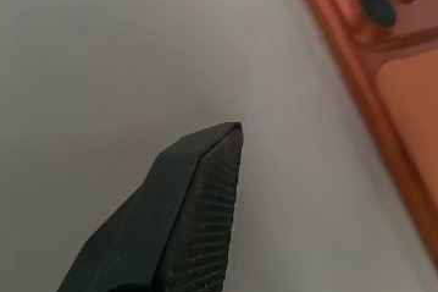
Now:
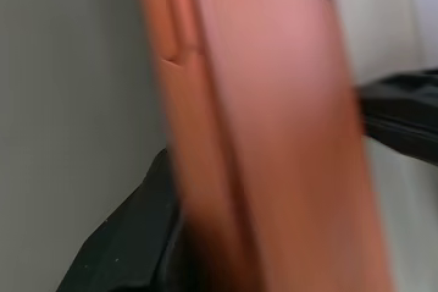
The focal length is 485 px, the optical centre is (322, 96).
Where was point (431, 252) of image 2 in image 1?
out of view
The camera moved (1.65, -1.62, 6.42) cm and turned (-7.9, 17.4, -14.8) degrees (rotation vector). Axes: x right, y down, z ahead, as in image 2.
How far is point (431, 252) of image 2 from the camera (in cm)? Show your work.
Match in image 1: out of view, so can't triangulate
Estimated depth: about 17.4 cm
